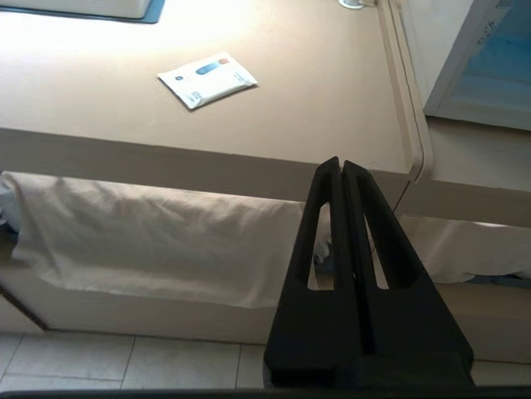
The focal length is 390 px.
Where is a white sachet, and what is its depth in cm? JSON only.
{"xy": [210, 78], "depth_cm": 60.8}
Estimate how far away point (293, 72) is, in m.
0.66
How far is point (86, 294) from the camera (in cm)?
92.2
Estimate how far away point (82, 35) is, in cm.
64.4
